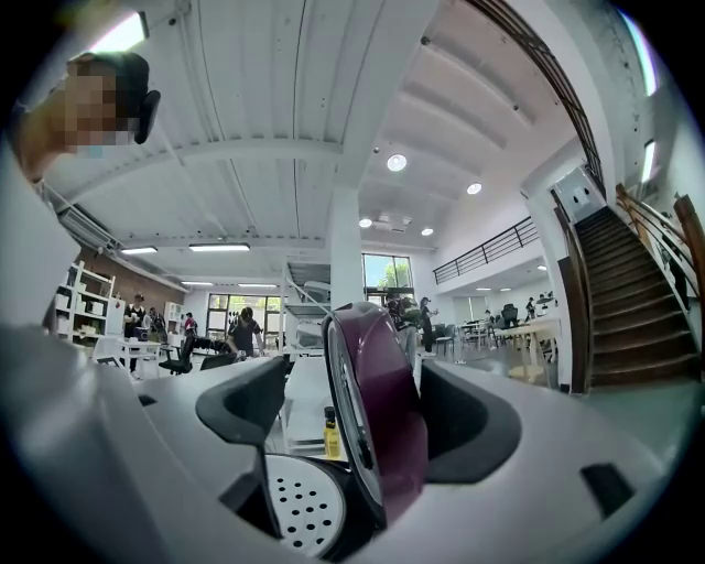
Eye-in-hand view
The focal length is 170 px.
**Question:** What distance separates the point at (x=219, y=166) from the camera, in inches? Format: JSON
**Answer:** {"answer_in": 55.9}

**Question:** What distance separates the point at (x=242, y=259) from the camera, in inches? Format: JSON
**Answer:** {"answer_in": 150.6}

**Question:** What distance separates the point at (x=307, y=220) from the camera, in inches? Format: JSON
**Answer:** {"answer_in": 104.6}

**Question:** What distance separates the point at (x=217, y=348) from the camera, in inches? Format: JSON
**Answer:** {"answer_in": 124.2}

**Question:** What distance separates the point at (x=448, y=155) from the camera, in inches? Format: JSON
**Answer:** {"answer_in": 174.1}

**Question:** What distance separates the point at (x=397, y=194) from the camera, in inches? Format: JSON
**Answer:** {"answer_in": 229.9}

